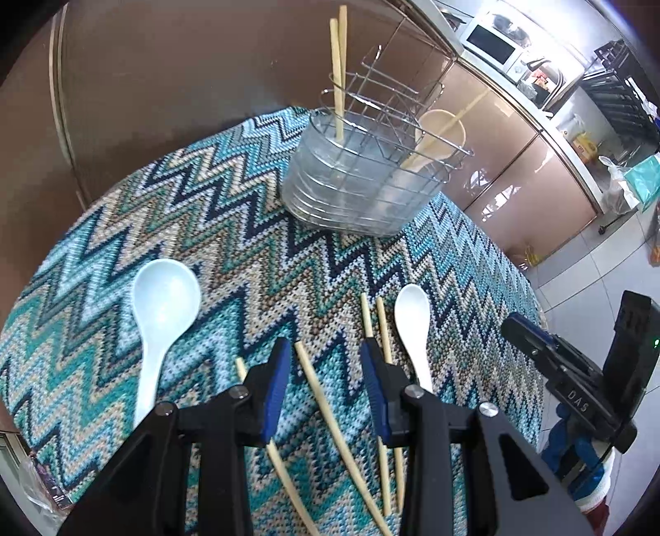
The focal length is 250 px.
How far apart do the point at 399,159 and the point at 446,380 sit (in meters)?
0.201

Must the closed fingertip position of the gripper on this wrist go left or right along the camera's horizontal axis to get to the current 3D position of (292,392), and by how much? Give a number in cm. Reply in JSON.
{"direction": "left", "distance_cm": 2.3}

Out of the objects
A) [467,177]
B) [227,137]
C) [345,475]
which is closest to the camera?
[345,475]

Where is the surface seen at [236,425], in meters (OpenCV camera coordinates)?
(-0.027, 0.045, 0.063)

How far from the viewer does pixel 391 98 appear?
1.967ft

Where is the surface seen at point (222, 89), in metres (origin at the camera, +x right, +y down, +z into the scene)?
(-0.128, -0.232, 0.228)

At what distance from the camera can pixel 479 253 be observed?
0.349 m

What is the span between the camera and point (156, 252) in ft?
0.547

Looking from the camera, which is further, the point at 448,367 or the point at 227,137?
the point at 227,137

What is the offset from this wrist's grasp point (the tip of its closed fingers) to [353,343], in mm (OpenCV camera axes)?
(21, 17, 65)

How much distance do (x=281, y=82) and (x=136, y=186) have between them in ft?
0.851

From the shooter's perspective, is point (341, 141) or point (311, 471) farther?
point (341, 141)

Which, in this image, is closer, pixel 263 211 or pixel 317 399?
pixel 317 399

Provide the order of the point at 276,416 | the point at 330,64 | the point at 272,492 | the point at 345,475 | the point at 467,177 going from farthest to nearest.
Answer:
1. the point at 467,177
2. the point at 330,64
3. the point at 345,475
4. the point at 272,492
5. the point at 276,416

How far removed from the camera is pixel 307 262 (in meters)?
0.218

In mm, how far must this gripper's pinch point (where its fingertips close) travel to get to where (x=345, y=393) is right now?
67

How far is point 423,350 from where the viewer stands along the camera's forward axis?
8.16 inches

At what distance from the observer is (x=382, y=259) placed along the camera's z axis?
0.255m

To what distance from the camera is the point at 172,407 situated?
0.064 meters

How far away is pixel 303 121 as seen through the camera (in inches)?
13.39

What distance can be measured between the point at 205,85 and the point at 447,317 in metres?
0.382

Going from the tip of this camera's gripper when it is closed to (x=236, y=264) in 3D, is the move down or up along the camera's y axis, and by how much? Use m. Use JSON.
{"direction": "up", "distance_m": 0.045}

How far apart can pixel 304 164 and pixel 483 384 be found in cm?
28.6

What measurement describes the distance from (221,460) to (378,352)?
0.078 meters

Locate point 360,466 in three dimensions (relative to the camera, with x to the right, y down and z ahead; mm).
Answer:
(24, 137, 145)

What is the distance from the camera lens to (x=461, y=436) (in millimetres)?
62

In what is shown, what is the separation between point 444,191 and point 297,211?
106.0cm
